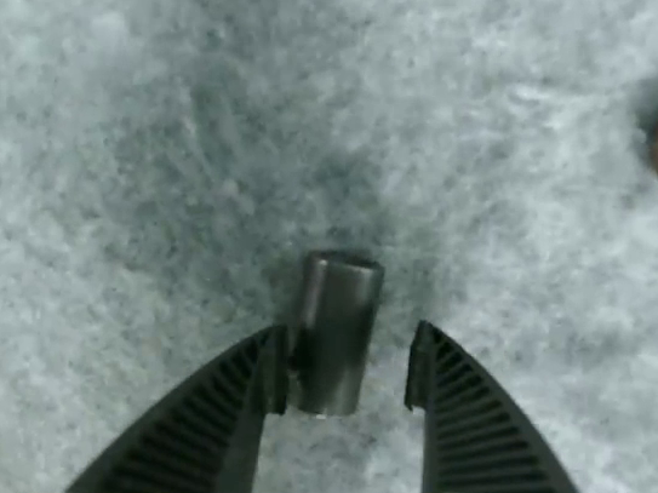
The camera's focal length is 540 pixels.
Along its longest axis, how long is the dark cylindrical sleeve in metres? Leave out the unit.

0.036

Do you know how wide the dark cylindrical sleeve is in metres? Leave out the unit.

0.017

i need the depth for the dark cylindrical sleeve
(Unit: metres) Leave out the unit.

0.116

